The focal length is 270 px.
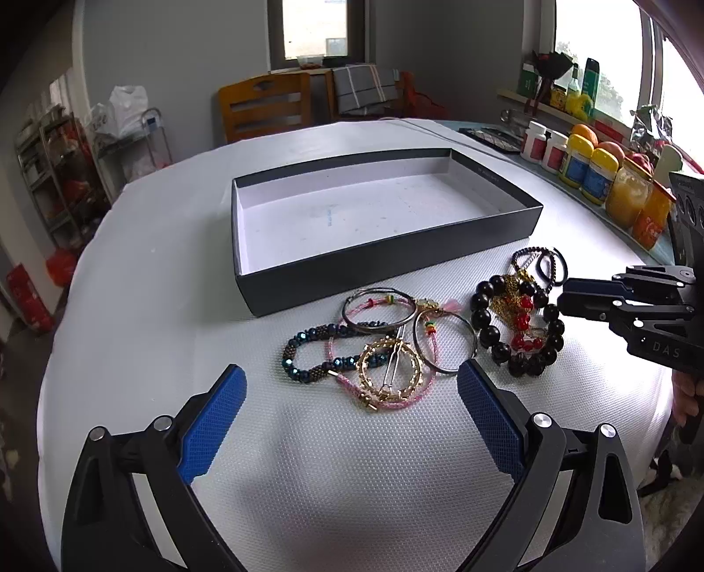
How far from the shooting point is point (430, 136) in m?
0.50

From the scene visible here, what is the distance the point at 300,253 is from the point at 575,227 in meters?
0.37

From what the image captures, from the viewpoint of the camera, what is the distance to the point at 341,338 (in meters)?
0.17

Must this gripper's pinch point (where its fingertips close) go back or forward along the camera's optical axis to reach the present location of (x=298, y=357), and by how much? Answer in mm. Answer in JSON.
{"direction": "forward", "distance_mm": 34}

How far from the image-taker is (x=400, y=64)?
102.1 cm

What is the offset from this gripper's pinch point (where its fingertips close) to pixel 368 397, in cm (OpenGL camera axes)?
(1.0, -2.5, -1.1)

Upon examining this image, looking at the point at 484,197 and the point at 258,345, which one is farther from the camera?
the point at 484,197

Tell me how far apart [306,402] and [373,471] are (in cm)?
5.4

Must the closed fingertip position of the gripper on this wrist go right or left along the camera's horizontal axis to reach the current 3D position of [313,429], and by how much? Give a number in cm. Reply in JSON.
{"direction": "left", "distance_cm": 2.1}

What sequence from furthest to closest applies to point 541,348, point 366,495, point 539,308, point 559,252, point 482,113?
point 482,113 → point 559,252 → point 539,308 → point 541,348 → point 366,495

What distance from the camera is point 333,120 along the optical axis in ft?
3.45

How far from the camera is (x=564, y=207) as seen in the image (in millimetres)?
321

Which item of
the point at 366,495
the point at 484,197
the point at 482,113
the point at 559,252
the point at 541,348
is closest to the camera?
the point at 366,495

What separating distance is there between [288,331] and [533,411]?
0.562 feet

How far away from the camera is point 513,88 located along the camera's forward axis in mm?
734

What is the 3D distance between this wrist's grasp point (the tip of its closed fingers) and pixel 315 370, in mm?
32

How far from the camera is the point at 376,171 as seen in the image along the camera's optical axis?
31.7 centimetres

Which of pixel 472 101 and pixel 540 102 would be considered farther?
pixel 472 101

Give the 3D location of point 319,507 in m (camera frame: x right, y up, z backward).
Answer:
(-0.016, -0.108, -0.103)

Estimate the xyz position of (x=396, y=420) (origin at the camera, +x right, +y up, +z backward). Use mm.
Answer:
(24, -72, -136)

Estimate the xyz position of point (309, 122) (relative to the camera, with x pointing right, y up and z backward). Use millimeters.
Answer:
(-192, 759, -1045)

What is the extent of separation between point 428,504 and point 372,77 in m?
1.38

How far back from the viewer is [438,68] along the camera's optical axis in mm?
1000

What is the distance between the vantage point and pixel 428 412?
0.453ft

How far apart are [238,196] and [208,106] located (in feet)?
3.61

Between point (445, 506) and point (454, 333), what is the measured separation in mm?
112
